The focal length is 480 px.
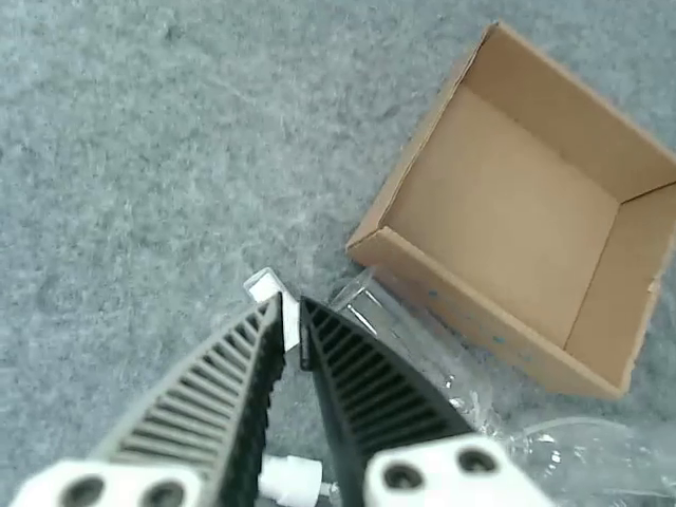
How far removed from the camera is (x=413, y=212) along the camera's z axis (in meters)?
0.29

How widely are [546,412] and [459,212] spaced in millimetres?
125

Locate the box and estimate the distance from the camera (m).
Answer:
(475, 318), 0.242 m

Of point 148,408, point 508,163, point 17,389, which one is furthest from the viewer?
point 508,163

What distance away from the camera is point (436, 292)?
238mm

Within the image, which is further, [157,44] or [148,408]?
[157,44]

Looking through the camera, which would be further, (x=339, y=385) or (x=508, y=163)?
(x=508, y=163)

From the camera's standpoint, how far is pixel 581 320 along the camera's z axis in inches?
11.48

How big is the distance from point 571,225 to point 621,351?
0.314 feet

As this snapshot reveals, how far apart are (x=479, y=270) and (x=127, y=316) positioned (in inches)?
7.84

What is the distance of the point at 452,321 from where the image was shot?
262 mm

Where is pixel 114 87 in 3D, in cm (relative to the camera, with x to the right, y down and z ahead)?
(-12.2, -9.5, 26.3)

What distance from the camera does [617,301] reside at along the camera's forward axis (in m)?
0.28

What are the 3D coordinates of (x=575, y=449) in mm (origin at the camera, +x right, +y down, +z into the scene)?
(131, 104, 263)

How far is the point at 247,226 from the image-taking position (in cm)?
25.9

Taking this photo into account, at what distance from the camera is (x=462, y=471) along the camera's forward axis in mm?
73

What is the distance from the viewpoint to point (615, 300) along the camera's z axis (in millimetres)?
281

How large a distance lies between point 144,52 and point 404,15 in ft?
0.56
